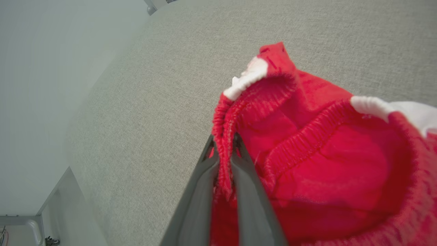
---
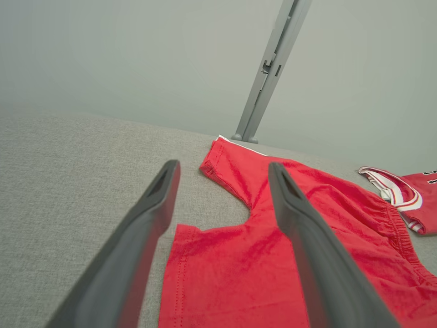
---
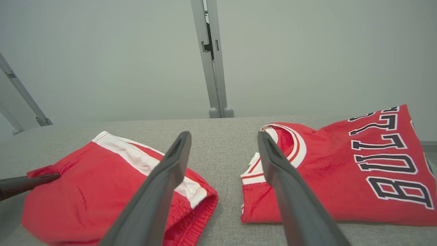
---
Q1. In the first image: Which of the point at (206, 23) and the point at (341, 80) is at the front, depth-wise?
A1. Out of the point at (206, 23) and the point at (341, 80), closest to the camera is the point at (341, 80).

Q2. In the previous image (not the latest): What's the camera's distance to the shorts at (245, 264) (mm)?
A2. The camera is separated from the shorts at (245, 264) by 209 mm.

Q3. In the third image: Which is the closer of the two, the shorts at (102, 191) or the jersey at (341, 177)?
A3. For the shorts at (102, 191) versus the jersey at (341, 177), closer to the camera is the jersey.

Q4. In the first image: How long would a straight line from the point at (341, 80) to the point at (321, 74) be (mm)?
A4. The distance of the point at (341, 80) from the point at (321, 74) is about 19 mm.

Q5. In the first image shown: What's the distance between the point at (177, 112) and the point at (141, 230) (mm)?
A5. The vector from the point at (177, 112) to the point at (141, 230) has a length of 143 mm.

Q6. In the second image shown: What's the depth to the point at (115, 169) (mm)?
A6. The distance from the camera to the point at (115, 169) comes out to 270 mm.

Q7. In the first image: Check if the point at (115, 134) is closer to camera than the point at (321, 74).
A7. no

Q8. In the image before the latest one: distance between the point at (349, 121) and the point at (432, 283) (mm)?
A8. The Euclidean distance from the point at (349, 121) to the point at (432, 283) measures 674 mm.

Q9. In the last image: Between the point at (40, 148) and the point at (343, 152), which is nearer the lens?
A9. When the point at (343, 152) and the point at (40, 148) are compared by distance to the camera, the closer is the point at (343, 152).

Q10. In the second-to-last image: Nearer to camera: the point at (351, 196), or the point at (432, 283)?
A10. Weighing the point at (351, 196) against the point at (432, 283) for camera distance, the nearer is the point at (432, 283).

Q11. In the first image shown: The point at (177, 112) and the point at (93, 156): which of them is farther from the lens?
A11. Comparing how far the point at (177, 112) and the point at (93, 156) are from the camera, the farther is the point at (93, 156).

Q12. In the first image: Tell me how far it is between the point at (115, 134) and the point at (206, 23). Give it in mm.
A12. Straight-line distance, the point at (115, 134) to the point at (206, 23): 239 mm.

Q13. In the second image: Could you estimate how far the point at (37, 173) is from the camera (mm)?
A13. The range from the camera to the point at (37, 173) is 232 mm.

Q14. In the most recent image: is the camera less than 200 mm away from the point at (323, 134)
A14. no

